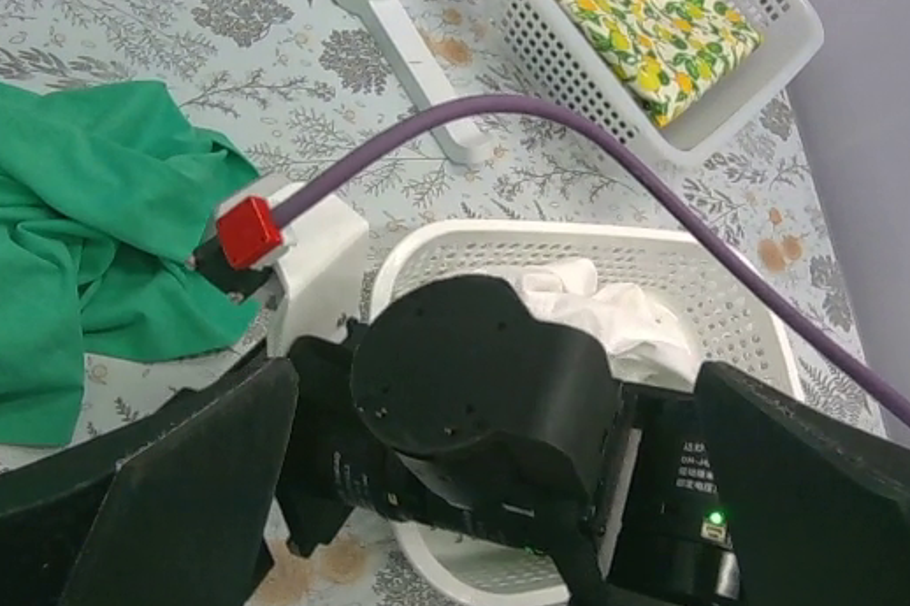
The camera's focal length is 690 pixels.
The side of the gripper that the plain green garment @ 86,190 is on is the left.
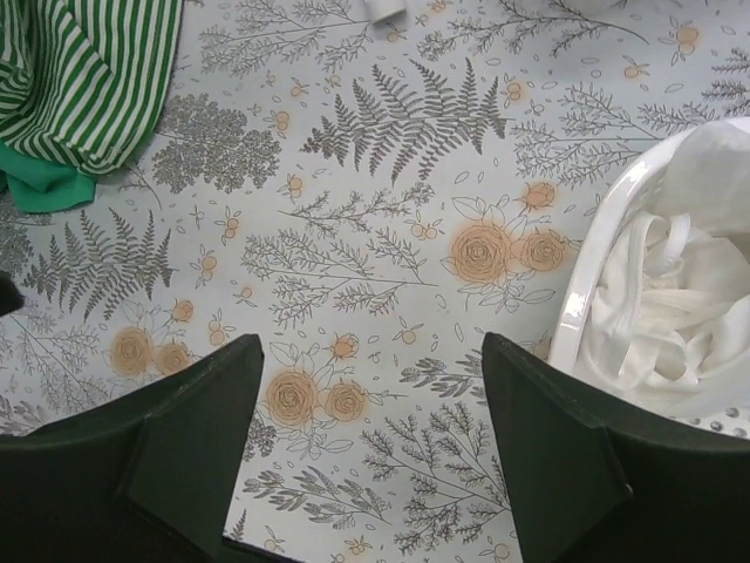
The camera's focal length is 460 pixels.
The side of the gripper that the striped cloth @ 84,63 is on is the left.
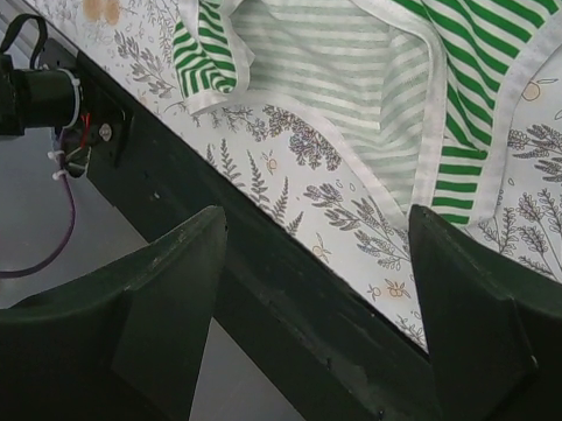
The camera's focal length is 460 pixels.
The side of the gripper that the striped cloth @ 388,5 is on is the right.
